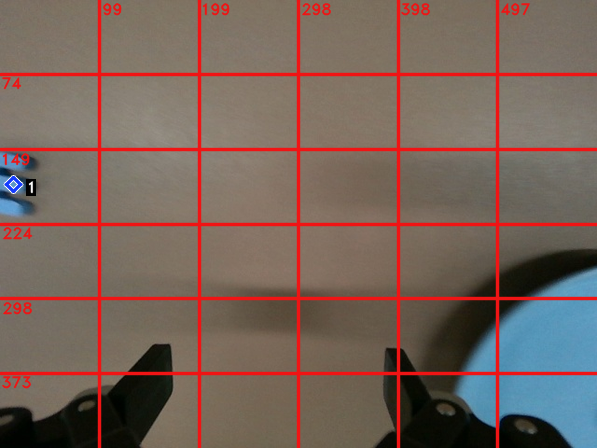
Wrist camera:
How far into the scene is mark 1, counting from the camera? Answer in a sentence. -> Mark 1 sits 21.2cm from the camera.
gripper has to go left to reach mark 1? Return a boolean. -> True
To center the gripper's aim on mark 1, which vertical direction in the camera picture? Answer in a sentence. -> To line up on mark 1, the camera view shows the gripper should go up.
